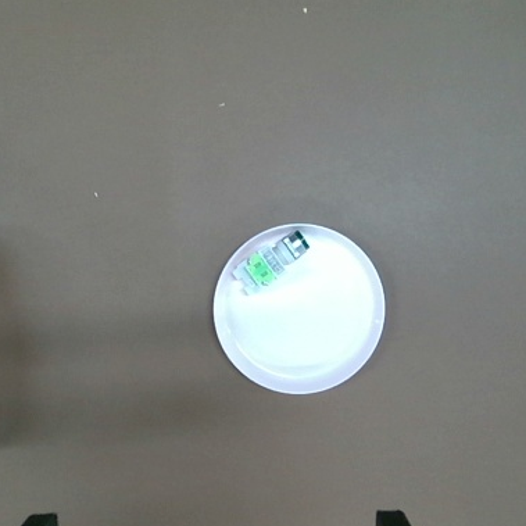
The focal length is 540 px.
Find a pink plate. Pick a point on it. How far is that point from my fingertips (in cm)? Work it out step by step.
Where the fingertips would meet: at (217, 522), depth: about 16.4 cm
Pink plate: at (319, 340), depth: about 59.6 cm
Ahead = object depth - fingertip depth = 59.6 - 16.4 = 43.2 cm
Right of the fingertips: about 8.5 cm
Down from the fingertips: about -4.5 cm
Straight-line distance = sqrt(ahead^2 + right^2 + down^2) = sqrt(43.2^2 + 8.5^2 + (-4.5)^2) = 44.3 cm
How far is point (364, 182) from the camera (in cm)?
57.5
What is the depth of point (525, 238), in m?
0.58
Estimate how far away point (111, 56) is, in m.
0.57
